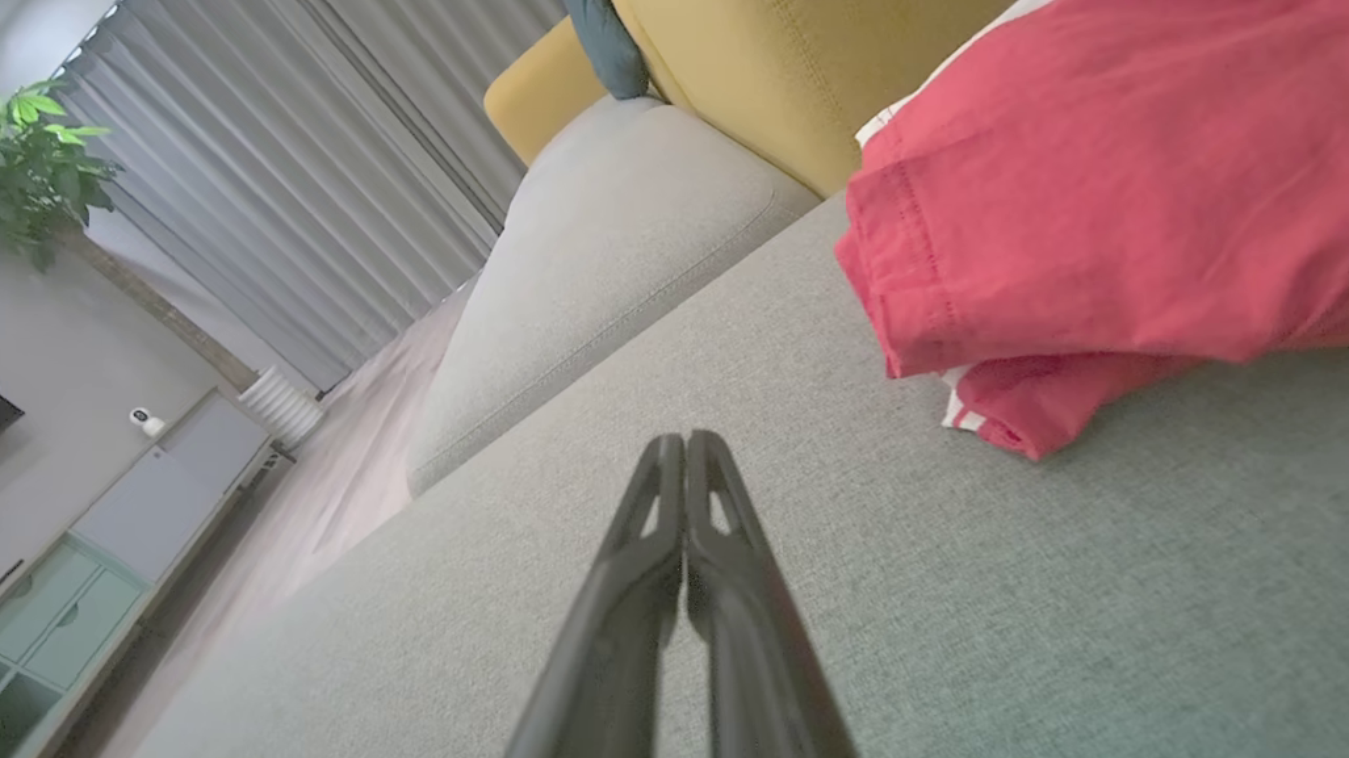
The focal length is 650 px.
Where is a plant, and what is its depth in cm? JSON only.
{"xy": [0, 166], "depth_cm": 254.7}
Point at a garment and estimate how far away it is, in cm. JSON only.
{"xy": [1163, 166], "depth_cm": 16.5}
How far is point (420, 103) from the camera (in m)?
3.424
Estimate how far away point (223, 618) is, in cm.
197.2
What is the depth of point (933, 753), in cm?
15.6
